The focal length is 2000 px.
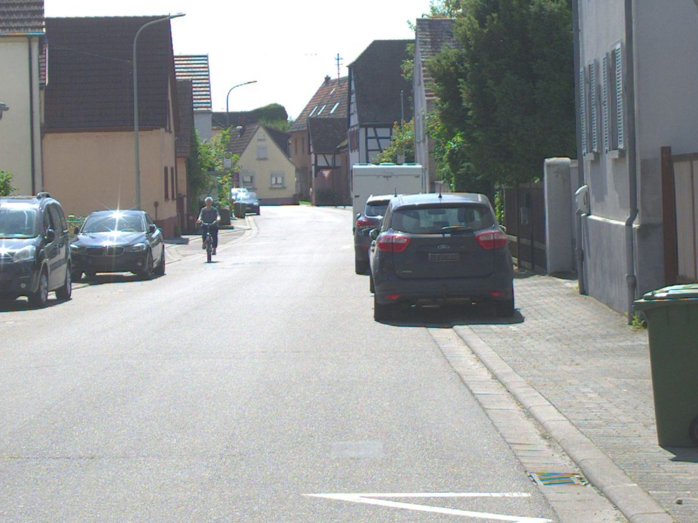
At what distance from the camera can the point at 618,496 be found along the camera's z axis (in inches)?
409

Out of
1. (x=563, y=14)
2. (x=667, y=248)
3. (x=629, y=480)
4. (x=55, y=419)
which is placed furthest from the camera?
(x=563, y=14)

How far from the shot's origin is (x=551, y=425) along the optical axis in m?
13.6

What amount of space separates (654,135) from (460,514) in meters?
12.5

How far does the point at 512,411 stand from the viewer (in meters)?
14.7

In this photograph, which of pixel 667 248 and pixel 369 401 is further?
pixel 667 248

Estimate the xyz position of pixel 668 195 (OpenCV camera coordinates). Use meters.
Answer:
(3.45, -0.71, 21.72)

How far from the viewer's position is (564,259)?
34.7 metres

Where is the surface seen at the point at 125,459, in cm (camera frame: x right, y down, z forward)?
(-134, 118, 1201)

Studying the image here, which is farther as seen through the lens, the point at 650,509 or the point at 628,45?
the point at 628,45

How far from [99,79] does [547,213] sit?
43990mm

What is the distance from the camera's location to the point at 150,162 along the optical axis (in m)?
78.5

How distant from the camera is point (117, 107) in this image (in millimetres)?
78778

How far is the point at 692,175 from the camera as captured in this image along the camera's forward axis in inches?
830

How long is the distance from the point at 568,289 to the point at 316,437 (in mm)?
18353

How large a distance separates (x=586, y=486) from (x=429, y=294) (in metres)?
14.1

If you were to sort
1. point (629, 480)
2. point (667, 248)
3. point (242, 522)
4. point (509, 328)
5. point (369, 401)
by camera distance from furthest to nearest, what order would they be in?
point (509, 328) > point (667, 248) > point (369, 401) > point (629, 480) > point (242, 522)

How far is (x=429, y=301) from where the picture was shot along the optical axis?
2545 centimetres

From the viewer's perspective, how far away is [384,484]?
10888 mm

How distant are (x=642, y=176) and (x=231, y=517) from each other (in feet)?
46.4

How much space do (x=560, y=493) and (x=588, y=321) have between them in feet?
43.0

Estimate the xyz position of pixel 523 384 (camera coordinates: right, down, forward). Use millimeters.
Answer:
(1426, 1000, 16461)

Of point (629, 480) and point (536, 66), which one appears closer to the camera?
point (629, 480)
